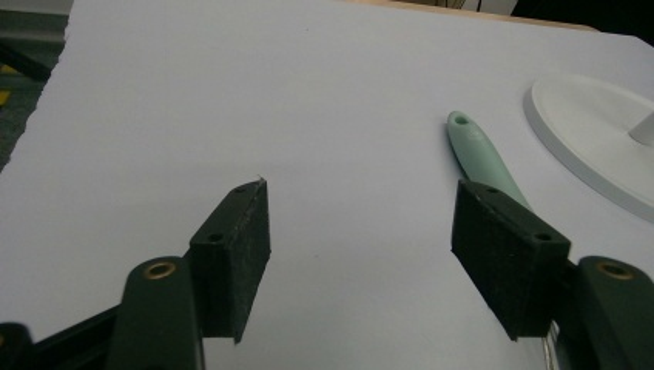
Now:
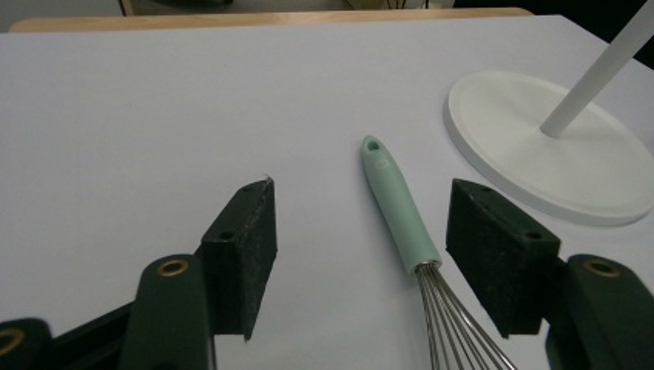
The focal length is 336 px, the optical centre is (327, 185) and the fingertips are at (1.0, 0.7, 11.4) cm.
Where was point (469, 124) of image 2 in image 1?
[554, 119]
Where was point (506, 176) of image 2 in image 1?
[599, 172]
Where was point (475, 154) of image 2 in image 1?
[564, 147]
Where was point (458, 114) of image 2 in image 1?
[543, 109]
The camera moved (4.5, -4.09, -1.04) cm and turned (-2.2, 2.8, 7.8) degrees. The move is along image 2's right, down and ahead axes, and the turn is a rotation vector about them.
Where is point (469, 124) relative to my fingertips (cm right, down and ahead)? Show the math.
Same point in image 1: (554, 119)
Lens distortion: small
Corrected for the turn = (554, 119) rotated by (2.2, -2.8, -7.8) degrees = (521, 79)
Shift in x = 521 - 469 = 52 px
Pixels from centre = 521 - 327 = 194 px
Depth = (focal length × move right - pixels from centre × move ahead) / shift = (336 × 4.5 - 194 × (-1.04)) / 52 = (1512 - (-201.76)) / 52 = 1713.76 / 52 = 33.0 cm
Right of the camera = (x - centre x) × depth / focal length = (469 - 327) × 33.0 / 336 = 13.9 cm
Down from the camera = (y - centre y) × depth / focal length = (124 - 185) × 33.0 / 336 = -6.0 cm
From the fingertips = (right, down, depth) - fingertips = (13.9, -6.0, 33.0) - (1.0, 0.7, 11.4) = (12.9, -6.7, 21.6) cm
Is that point where the fingertips would close? no
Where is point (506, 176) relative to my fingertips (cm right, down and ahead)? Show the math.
Same point in image 1: (599, 172)
Lens distortion: small
Corrected for the turn = (599, 172) rotated by (2.2, -2.8, -7.8) degrees = (569, 125)
Shift in x = 569 - 506 = 63 px
Pixels from centre = 569 - 327 = 242 px
Depth = (focal length × move right - pixels from centre × move ahead) / shift = (336 × 4.5 - 242 × (-1.04)) / 63 = (1512 - (-251.68)) / 63 = 1763.68 / 63 = 28.0 cm
Right of the camera = (x - centre x) × depth / focal length = (506 - 327) × 28.0 / 336 = 14.9 cm
Down from the camera = (y - centre y) × depth / focal length = (176 - 185) × 28.0 / 336 = -0.8 cm
From the fingertips = (right, down, depth) - fingertips = (14.9, -0.8, 28.0) - (1.0, 0.7, 11.4) = (13.9, -1.5, 16.6) cm
Is that point where the fingertips would close? no
